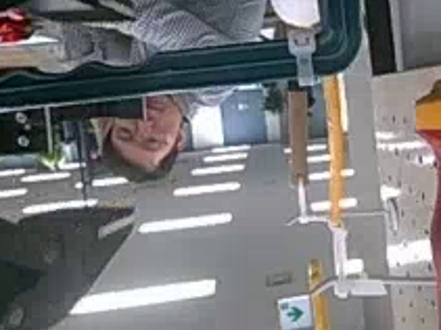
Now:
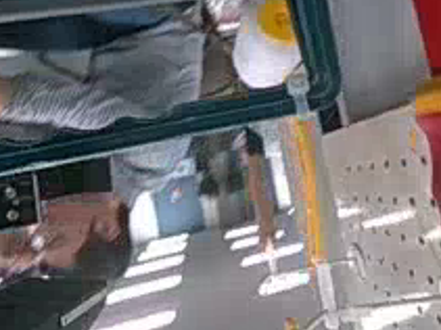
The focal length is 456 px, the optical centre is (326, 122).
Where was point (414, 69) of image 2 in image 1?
out of view
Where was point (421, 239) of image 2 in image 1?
out of view
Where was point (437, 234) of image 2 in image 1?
out of view
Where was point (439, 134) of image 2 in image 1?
out of view
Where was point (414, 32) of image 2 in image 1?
out of view
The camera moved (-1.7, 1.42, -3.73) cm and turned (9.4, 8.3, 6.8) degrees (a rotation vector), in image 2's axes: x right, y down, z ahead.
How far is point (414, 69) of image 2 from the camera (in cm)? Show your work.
In image 1: out of view, so can't triangulate
Depth ~ 35.6 cm
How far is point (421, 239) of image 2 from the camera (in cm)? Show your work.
In image 1: out of view, so can't triangulate
Depth ~ 33.4 cm
